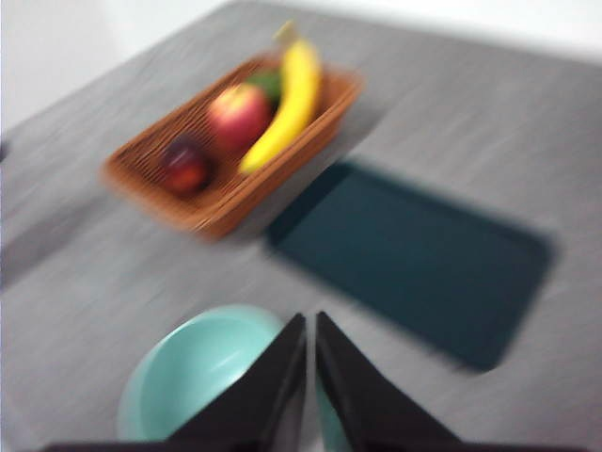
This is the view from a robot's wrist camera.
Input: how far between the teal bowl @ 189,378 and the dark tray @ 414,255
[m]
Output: 0.238 m
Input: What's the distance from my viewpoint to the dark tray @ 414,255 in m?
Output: 0.425 m
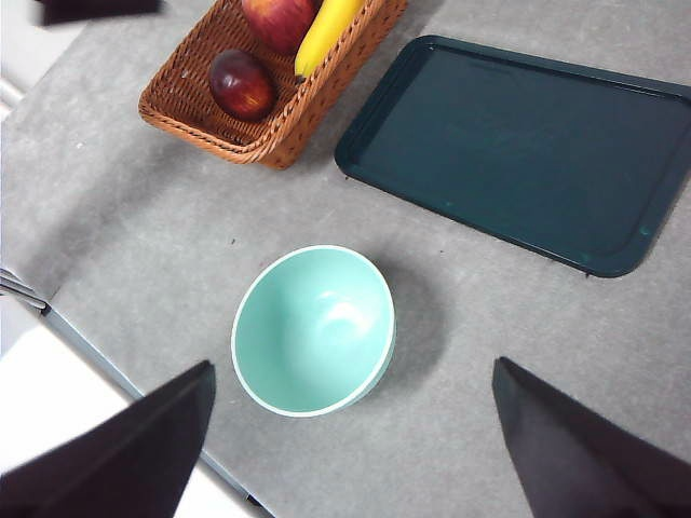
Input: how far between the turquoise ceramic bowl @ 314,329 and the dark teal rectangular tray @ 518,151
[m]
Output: 0.216 m
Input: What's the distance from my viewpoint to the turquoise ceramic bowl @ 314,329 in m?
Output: 0.389 m
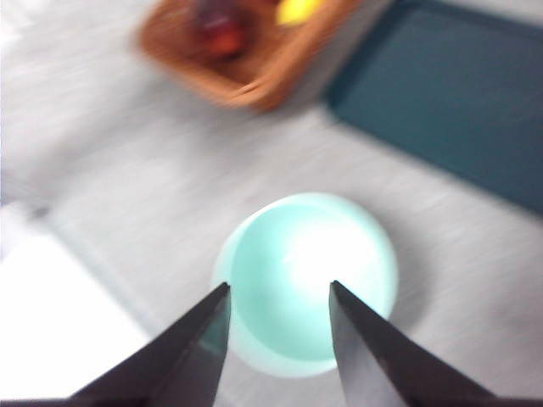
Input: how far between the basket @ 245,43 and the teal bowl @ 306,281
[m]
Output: 0.263 m
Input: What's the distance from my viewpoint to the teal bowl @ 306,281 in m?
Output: 0.312 m
